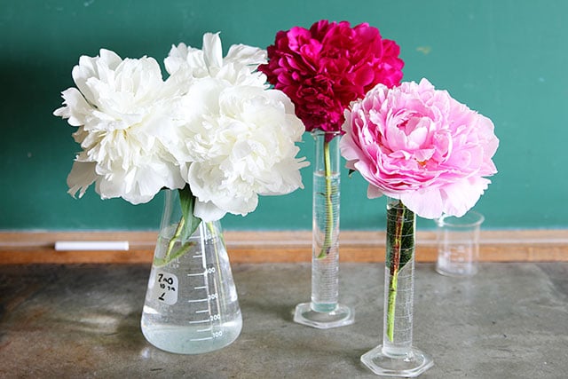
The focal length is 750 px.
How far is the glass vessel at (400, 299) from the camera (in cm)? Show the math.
Edge pixels: (414, 213), (385, 375)
Actual size ≈ 21.2 cm
Size in the image = √((414 - 385)² + (375 - 213)²) = 165 px
Depth = focal length × actual size / size in the image = 750 × 21.2 / 165 = 96.4 cm
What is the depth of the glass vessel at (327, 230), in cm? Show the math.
Edge pixels: (323, 131), (323, 329)
Actual size ≈ 29.2 cm
Size in the image = 329 - 131 = 198 px
Depth = focal length × actual size / size in the image = 750 × 29.2 / 198 = 110.6 cm
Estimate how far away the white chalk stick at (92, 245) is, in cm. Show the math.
Edge pixels: (54, 245), (129, 245)
Actual size ≈ 13.7 cm
Size in the image = 129 - 54 = 75 px
Depth = focal length × actual size / size in the image = 750 × 13.7 / 75 = 137.0 cm
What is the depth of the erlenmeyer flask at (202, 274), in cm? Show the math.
Edge pixels: (177, 191), (147, 341)
Actual size ≈ 21.0 cm
Size in the image = √((177 - 147)² + (341 - 191)²) = 153 px
Depth = focal length × actual size / size in the image = 750 × 21.0 / 153 = 102.9 cm
